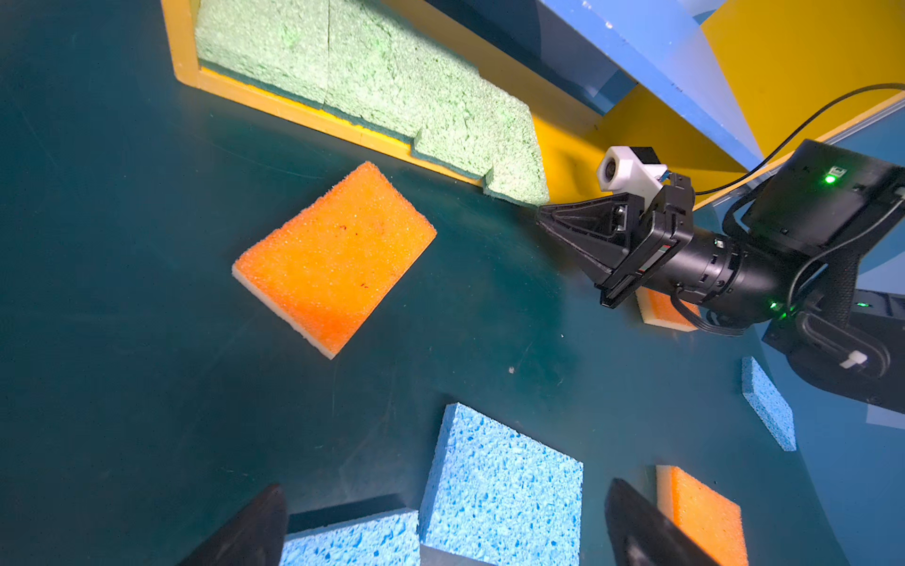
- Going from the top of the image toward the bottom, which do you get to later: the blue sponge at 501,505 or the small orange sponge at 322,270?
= the blue sponge
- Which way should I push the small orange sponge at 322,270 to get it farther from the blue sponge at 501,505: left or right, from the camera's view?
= left
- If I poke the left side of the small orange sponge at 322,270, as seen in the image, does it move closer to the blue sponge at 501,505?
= yes
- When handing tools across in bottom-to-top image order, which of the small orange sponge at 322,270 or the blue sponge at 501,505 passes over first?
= the blue sponge
